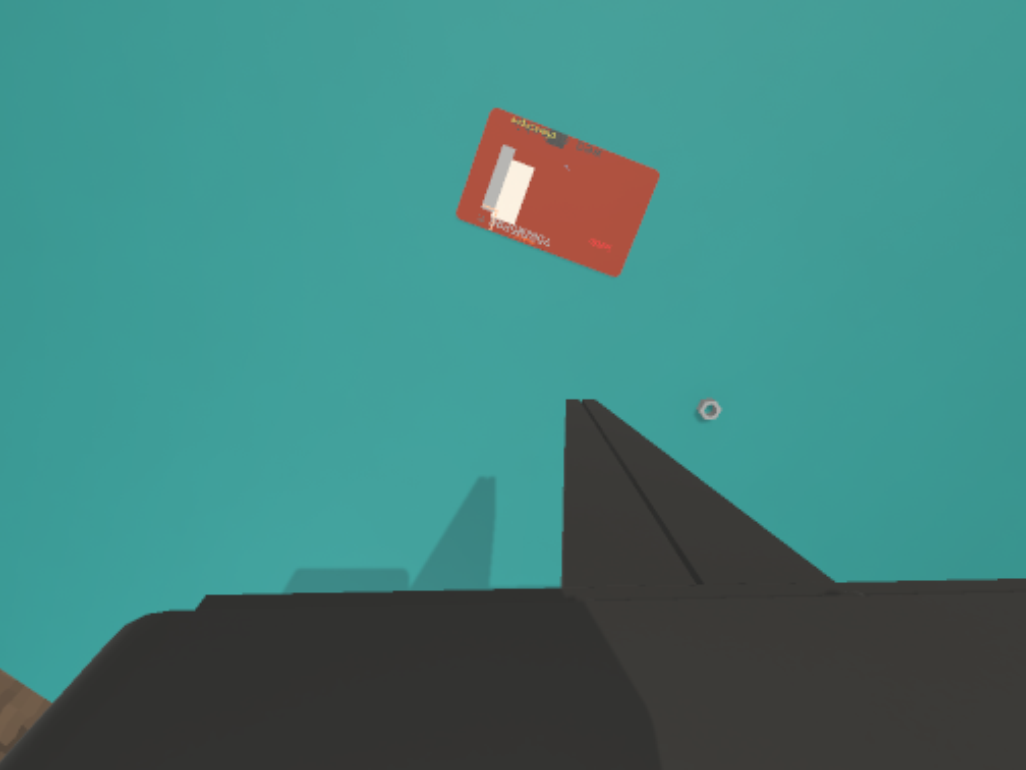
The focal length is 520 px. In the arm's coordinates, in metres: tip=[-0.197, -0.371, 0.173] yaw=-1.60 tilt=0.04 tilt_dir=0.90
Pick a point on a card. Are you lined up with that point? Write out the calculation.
Card: pixel (556, 192)
Going straight down, the gripper lands at: (546, 351)
Offset right in the picture ≈ 0.004 m
Offset up in the picture ≈ 0.078 m
Picture right, in the arm's axes = (cos(yaw), sin(yaw)) = (cos(-1.60), sin(-1.60)) = (-0.029, -1.000)
Picture up, in the arm's axes = (-sin(yaw), cos(yaw)) = (1.000, -0.029)
Move = offset right · picture right + offset up · picture up = 0.004 · (-0.029, -1.000) + 0.078 · (1.000, -0.029) = (0.078, -0.006) m
New position = tip + move = (-0.197, -0.371) + (0.078, -0.006) = (-0.119, -0.377) m
Distance to move = √(0.078² + (-0.006)²) = 0.078 m
Lined up (within 0.02 m)? 0.078 ≥ 0.02, so no
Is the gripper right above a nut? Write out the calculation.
Nut: pixel (711, 414)
Going straight down, the gripper lands at: (546, 351)
Offset right in the picture ≈ 0.086 m
Offset up in the picture ≈ -0.032 m
Picture right, in the arm's axes = (cos(yaw), sin(yaw)) = (cos(-1.60), sin(-1.60)) = (-0.029, -1.000)
Picture up, in the arm's axes = (-sin(yaw), cos(yaw)) = (1.000, -0.029)
Move = offset right · picture right + offset up · picture up = 0.086 · (-0.029, -1.000) + (-0.032) · (1.000, -0.029) = (-0.034, -0.085) m
New position = tip + move = (-0.197, -0.371) + (-0.034, -0.085) = (-0.231, -0.456) m
Distance to move = √((-0.034)² + (-0.085)²) = 0.092 m
Lined up (within 0.02 m)? 0.092 ≥ 0.02, so no
